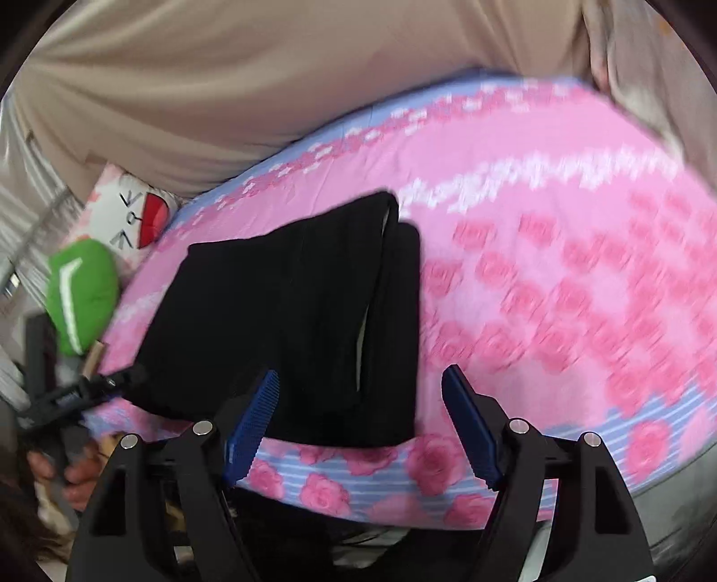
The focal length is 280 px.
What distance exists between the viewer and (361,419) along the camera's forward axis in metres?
0.150

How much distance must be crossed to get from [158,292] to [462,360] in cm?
57.6

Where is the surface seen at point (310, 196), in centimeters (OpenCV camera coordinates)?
(-7.3, -15.3, 38.2)

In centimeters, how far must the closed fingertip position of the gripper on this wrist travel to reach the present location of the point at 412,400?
4.6

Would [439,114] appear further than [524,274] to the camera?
Yes

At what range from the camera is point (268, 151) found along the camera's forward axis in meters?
0.612

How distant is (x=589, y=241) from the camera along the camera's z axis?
159 mm

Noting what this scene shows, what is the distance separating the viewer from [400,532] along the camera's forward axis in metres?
0.111

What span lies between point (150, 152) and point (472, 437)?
0.915m

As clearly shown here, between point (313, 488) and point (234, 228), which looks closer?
point (313, 488)

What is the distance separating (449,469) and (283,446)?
0.113 metres

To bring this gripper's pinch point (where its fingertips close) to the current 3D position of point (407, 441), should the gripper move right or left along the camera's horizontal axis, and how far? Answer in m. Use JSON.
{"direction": "right", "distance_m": 0.026}

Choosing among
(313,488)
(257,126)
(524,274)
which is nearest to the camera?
(313,488)

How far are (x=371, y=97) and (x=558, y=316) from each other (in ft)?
1.846

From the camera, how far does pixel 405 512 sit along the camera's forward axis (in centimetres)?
11.6

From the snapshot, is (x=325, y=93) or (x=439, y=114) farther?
(x=325, y=93)

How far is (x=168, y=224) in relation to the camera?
76.5 centimetres

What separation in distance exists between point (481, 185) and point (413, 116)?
27.8cm

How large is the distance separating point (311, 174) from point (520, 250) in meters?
0.370

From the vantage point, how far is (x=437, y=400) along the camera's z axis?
0.496 ft

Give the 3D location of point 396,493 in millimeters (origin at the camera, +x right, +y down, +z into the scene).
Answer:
(20, 107, 125)

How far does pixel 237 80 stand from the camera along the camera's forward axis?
37.9cm

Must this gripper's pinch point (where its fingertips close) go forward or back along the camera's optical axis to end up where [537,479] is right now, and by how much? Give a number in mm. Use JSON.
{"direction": "back", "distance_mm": 82}

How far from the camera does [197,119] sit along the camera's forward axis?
0.459 meters

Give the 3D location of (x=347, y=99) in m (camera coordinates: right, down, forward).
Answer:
(-0.027, -0.424, 0.470)

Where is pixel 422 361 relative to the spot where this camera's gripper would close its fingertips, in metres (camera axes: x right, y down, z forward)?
(0.039, 0.002, 0.042)

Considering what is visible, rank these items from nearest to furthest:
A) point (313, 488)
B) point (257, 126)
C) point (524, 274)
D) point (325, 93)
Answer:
1. point (313, 488)
2. point (524, 274)
3. point (325, 93)
4. point (257, 126)
